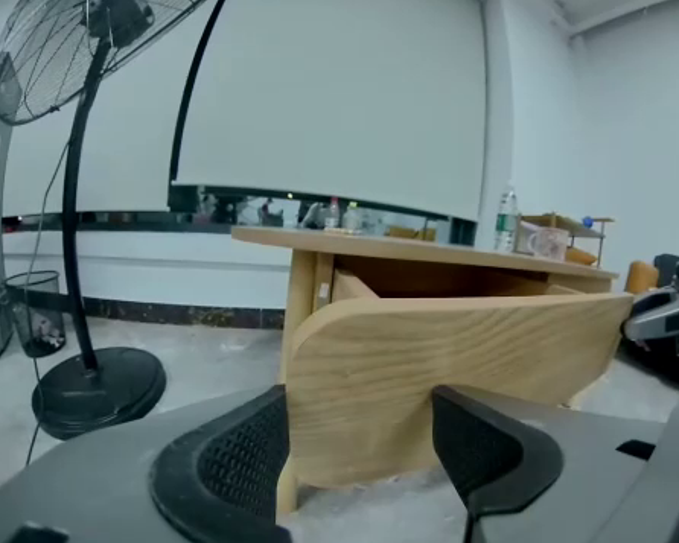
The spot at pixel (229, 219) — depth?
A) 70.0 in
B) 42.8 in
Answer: B)
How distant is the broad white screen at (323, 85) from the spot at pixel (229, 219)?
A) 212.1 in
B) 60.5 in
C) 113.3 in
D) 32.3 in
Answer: D)
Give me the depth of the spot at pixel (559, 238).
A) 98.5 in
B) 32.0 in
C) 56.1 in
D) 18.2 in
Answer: D)
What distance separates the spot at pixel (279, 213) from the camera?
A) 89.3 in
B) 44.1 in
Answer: B)
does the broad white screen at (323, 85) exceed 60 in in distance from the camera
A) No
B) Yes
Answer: A)
